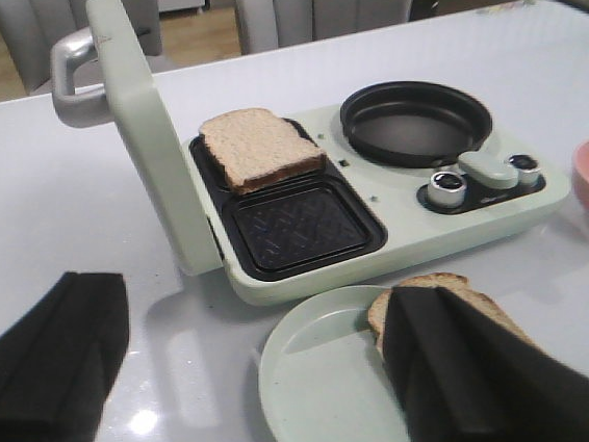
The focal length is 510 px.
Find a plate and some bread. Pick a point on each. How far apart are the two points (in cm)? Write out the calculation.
Plate: pixel (331, 408), depth ≈ 39.0 cm
Bread: pixel (257, 148), depth ≈ 54.9 cm
Offset in the image plane ≈ 22.0 cm
Depth offset = 54.9 − 39.0 = 15.9 cm
Total distance = √(offset in the image plane² + depth offset²) = √(22.0² + 15.9²) = 27.1 cm
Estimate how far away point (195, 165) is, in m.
0.560
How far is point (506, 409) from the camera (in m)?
0.074
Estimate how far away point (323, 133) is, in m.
0.595
